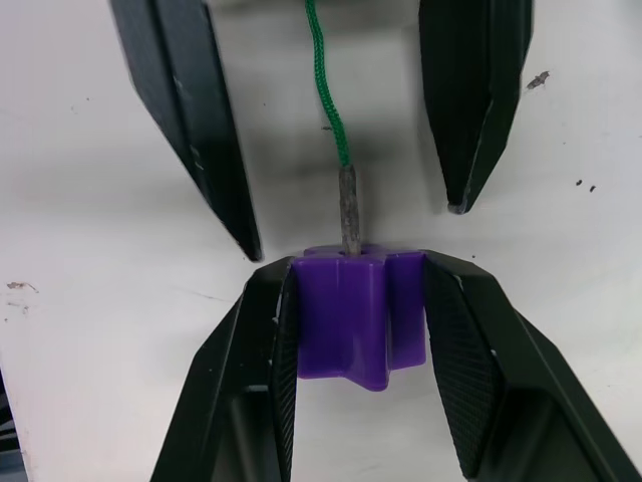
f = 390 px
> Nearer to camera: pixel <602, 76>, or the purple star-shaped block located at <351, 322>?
The purple star-shaped block located at <351, 322>
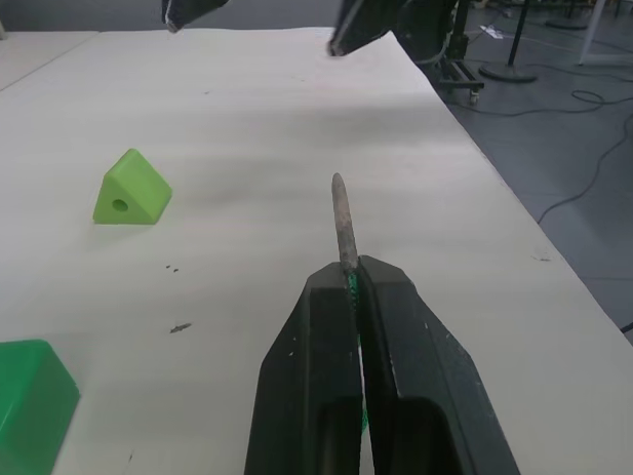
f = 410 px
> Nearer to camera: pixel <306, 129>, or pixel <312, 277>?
Pixel <312, 277>
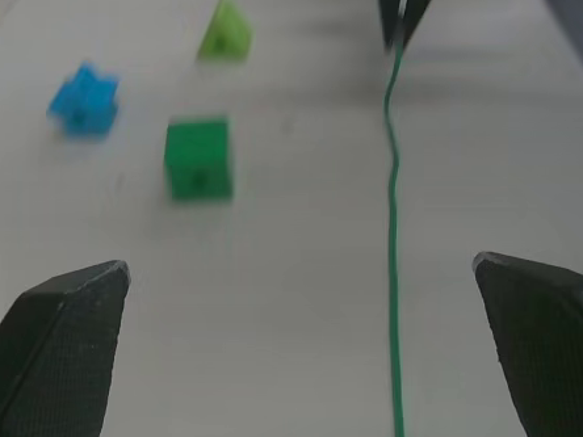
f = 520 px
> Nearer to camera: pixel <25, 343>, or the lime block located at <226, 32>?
Pixel <25, 343>
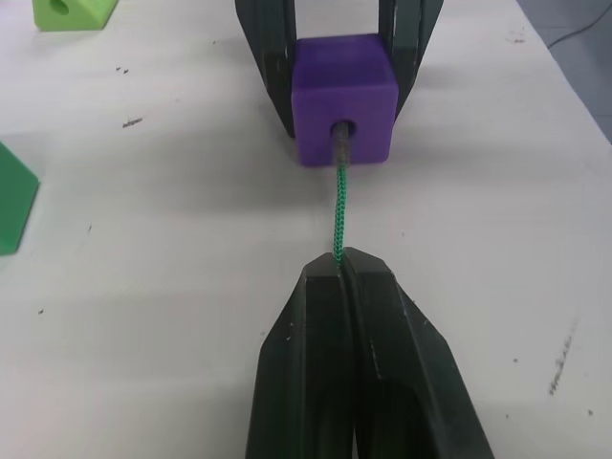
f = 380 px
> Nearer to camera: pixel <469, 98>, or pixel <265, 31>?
Pixel <265, 31>
